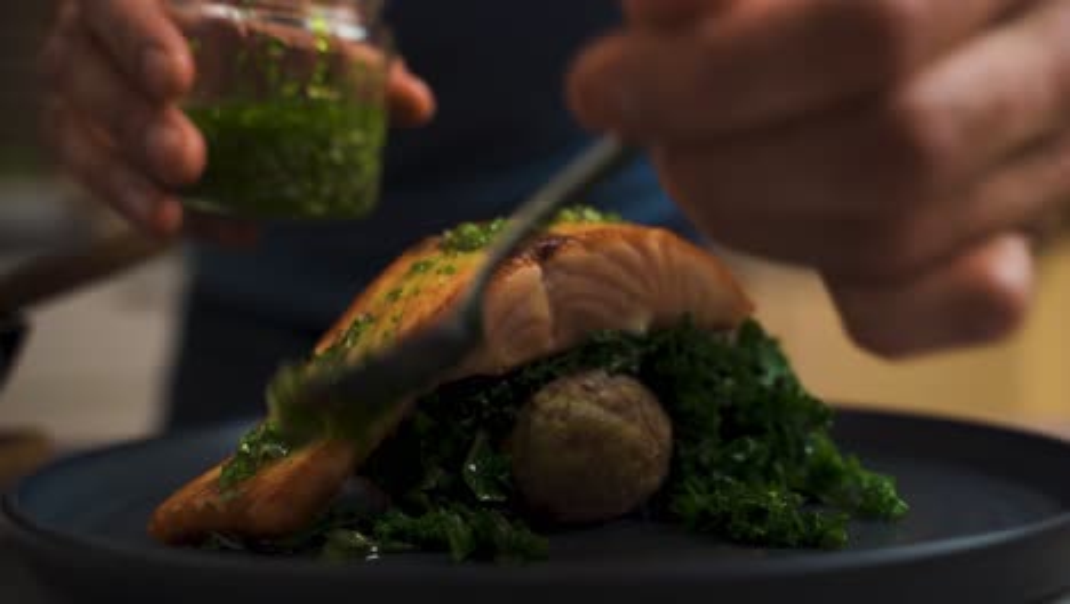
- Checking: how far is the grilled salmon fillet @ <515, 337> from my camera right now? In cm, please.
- About 59.3 cm from the camera.
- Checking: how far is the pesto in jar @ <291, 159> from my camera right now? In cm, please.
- About 67.6 cm from the camera.
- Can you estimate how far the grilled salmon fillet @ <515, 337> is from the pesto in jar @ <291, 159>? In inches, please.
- approx 4.7 in
